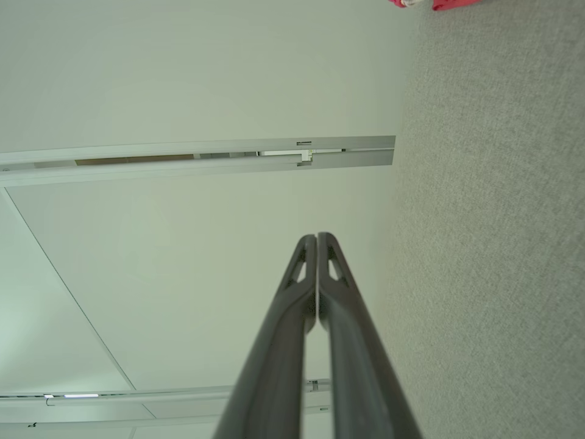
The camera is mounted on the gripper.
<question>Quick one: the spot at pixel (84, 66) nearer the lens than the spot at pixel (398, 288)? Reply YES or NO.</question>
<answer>NO</answer>
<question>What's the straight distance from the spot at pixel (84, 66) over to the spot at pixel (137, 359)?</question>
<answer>106.7 cm</answer>
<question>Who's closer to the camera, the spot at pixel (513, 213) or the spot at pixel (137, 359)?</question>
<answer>the spot at pixel (513, 213)</answer>
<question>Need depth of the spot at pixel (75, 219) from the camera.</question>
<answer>85.2 cm</answer>
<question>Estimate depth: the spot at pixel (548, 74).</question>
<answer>14.1 cm</answer>
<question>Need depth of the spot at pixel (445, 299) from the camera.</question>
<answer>25.4 cm</answer>
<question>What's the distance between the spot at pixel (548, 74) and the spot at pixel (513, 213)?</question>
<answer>7.6 cm</answer>
